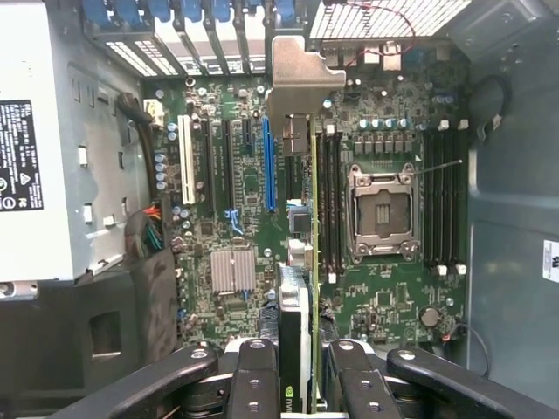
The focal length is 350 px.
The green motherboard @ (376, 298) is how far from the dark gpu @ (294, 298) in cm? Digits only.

26.6

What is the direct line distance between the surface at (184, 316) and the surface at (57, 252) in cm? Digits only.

18.0

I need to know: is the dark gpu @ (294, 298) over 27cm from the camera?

No.

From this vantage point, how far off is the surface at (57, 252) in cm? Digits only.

20.7

